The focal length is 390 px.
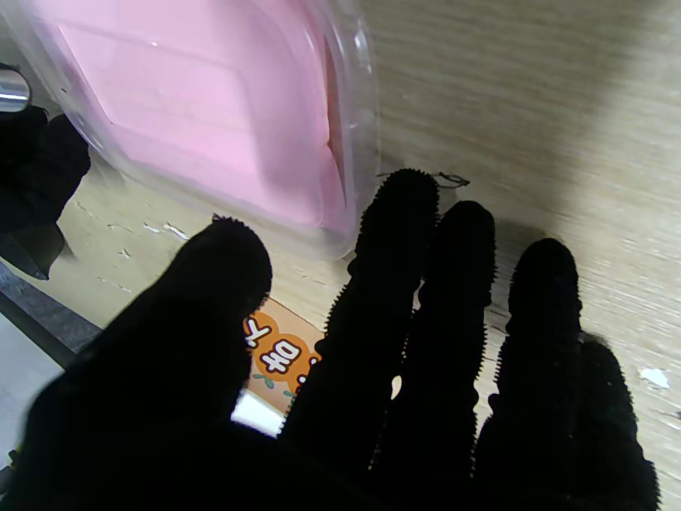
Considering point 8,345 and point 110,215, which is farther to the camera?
point 8,345

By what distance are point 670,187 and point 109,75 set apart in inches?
7.44

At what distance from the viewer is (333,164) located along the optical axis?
125 millimetres

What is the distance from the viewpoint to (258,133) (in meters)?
0.135

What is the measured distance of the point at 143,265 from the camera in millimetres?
285

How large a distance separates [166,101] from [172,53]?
0.022m

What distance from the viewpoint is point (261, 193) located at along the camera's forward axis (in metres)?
0.156

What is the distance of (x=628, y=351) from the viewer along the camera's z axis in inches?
4.27

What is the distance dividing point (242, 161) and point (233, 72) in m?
0.033

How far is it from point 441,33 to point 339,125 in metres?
0.039

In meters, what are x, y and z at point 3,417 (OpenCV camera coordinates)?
(-0.470, 0.227, 0.585)

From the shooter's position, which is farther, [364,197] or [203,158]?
[203,158]

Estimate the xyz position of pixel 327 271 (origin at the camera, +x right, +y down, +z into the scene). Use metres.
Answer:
(-0.005, 0.007, 0.167)

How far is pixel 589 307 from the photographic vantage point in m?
0.107

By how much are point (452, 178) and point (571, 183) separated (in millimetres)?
30

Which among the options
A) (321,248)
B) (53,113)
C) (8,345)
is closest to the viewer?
(321,248)

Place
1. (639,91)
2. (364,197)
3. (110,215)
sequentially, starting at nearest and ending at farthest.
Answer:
(639,91), (364,197), (110,215)

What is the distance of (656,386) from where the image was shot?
0.362 ft

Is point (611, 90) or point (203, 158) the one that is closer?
point (611, 90)

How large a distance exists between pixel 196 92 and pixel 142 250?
6.30 inches

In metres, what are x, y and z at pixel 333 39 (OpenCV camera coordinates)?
(-0.001, -0.054, 0.098)

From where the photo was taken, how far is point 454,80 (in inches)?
3.48

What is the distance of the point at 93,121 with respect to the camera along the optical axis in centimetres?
19.1
